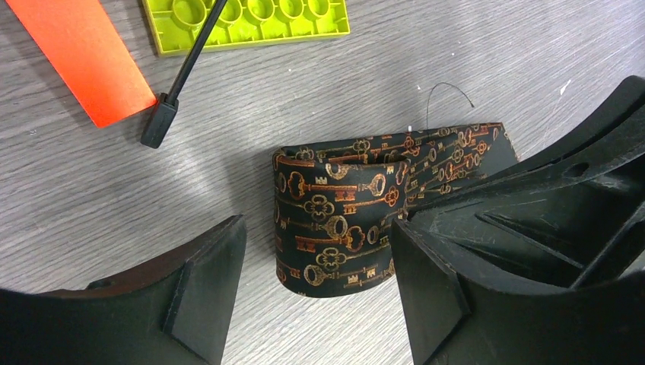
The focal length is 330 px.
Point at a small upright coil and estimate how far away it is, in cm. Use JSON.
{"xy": [335, 220], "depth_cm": 13.8}
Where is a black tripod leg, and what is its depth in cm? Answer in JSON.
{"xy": [182, 68], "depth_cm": 12.5}
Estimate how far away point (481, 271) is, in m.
0.08
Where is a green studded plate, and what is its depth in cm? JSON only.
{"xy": [252, 23], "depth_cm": 15.3}
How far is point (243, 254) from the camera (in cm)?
14.3
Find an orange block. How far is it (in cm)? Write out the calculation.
Position in the image: (84, 61)
Opposite edges: (55, 69), (114, 27)
Apparent size = sqrt((114 - 55)^2 + (69 - 27)^2) = 72 px
True size: about 2.5 cm
Distance from the camera = focal length * true size / apparent size = 330 * 2.5 / 72 = 11.5 cm
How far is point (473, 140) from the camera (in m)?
0.26
